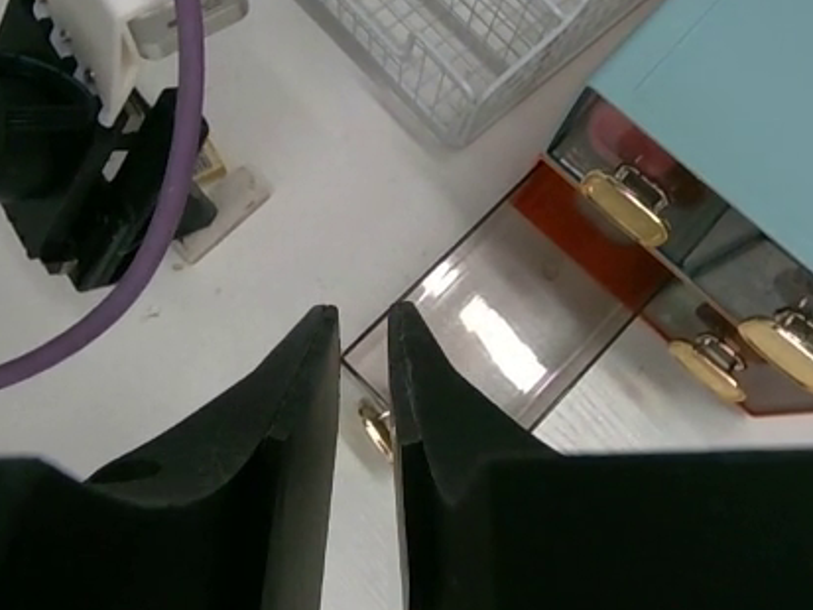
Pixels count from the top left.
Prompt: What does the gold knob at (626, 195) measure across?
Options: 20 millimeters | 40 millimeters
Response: 20 millimeters

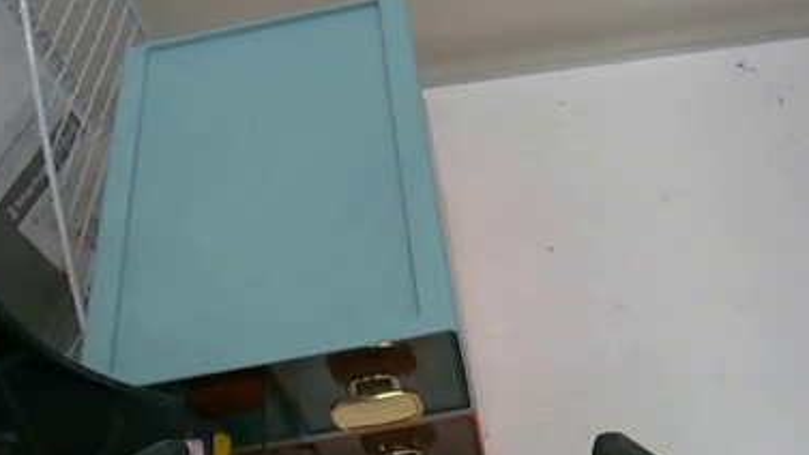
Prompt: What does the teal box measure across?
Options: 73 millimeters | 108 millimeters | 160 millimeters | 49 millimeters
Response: 160 millimeters

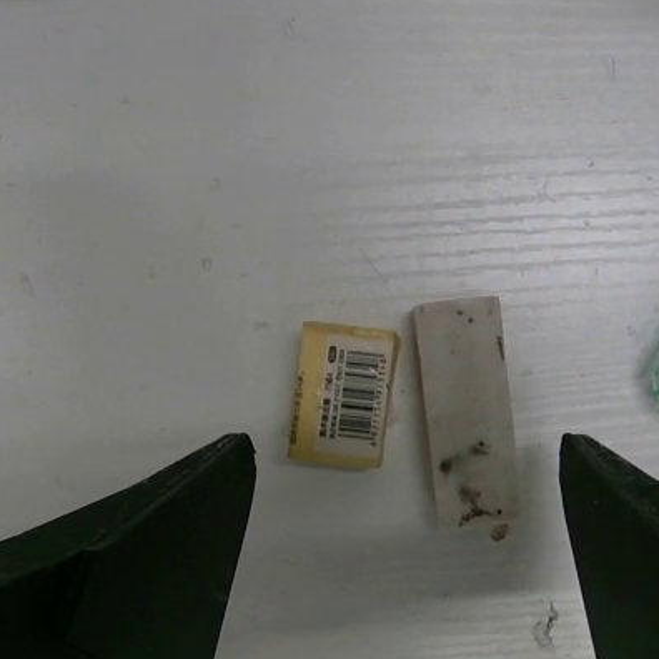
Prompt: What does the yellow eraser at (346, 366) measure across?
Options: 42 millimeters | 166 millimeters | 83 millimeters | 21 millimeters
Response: 21 millimeters

